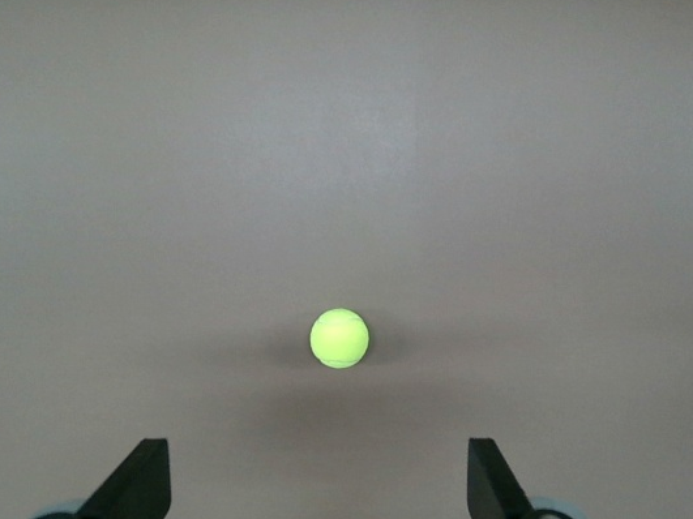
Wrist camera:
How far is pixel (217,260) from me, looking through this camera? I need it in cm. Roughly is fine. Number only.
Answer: 52
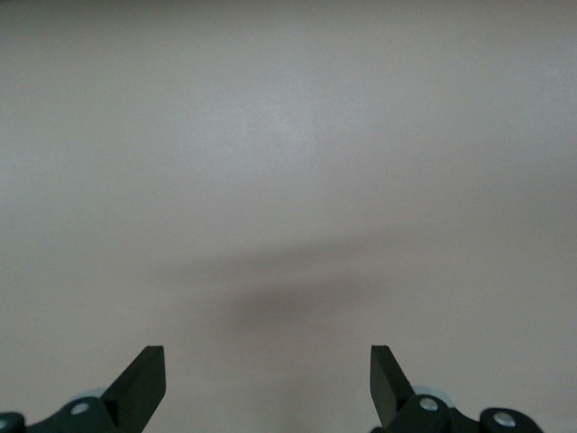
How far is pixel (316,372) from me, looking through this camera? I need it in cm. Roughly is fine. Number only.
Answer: 57
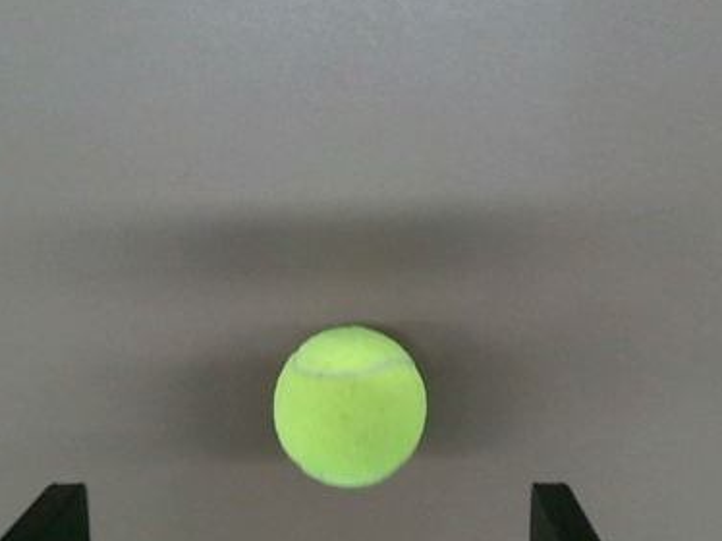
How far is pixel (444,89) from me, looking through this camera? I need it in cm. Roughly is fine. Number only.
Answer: 26
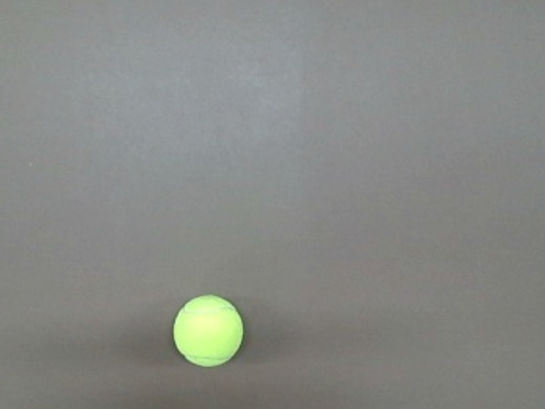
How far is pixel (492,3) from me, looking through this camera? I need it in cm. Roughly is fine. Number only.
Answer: 53
